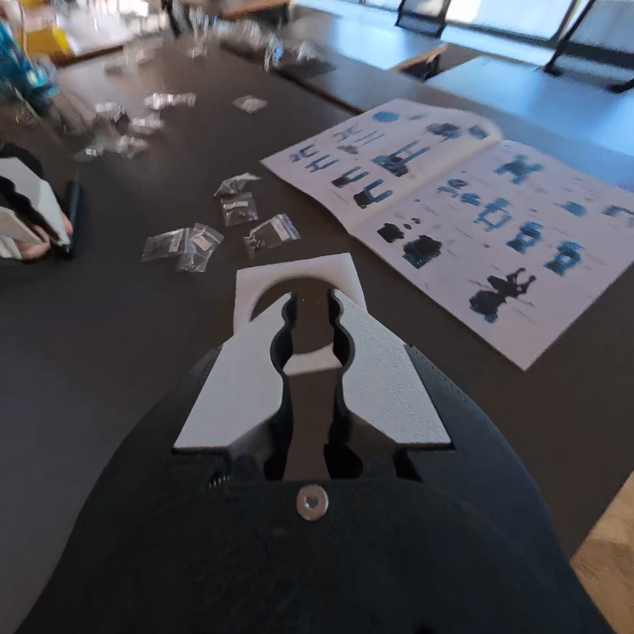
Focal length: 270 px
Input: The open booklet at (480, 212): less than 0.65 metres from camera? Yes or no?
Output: yes
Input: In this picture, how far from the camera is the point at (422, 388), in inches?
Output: That's 3 inches.
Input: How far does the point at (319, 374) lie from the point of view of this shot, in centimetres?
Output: Depth: 22 centimetres.
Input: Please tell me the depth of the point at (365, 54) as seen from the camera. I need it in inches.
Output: About 64 inches.
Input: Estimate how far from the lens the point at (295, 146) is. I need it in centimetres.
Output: 41 centimetres, roughly.
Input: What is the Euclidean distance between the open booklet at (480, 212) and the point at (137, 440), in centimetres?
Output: Approximately 37 centimetres.
